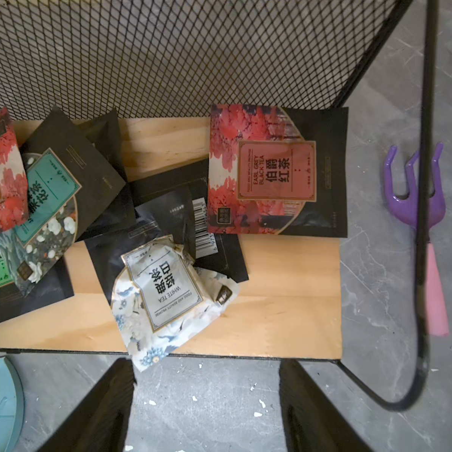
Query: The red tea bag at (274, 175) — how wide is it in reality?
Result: ~3.5in
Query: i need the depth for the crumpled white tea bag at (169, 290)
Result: ~6.1in
